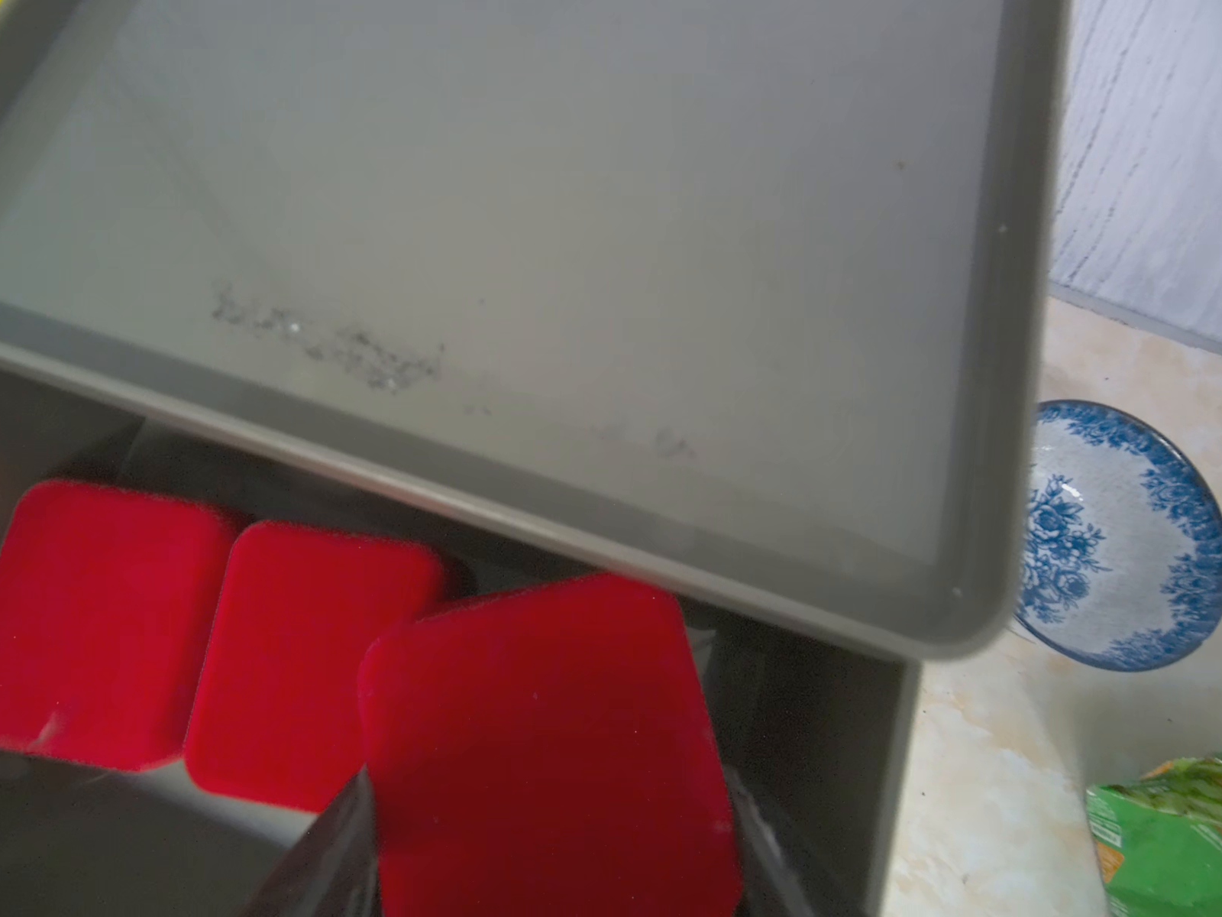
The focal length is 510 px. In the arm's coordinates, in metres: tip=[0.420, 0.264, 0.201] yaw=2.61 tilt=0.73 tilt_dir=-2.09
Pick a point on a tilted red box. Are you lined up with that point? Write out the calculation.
Tilted red box: pixel (541, 714)
Going straight down, the gripper lands at: (554, 778)
Error right in the image ~ -0.002 m
Error up in the image ~ 0.013 m
Image right, in the arm's axes = (cos(yaw), sin(yaw)) = (cos(2.61), sin(2.61)) = (-0.862, 0.507)
Image up, in the arm's axes = (-sin(yaw), cos(yaw)) = (-0.507, -0.862)
Move = error right * image right + error up * image up = -0.002 * (-0.862, 0.507) + 0.013 * (-0.507, -0.862) = (-0.005, -0.012) m
Goal = tip + move = (0.420, 0.264) + (-0.005, -0.012) = (0.415, 0.252) m
Length of the move = sqrt((-0.005)**2 + (-0.012)**2) = 0.013 m
Lined up (within 0.02 m)? 0.013 < 0.02, so yes
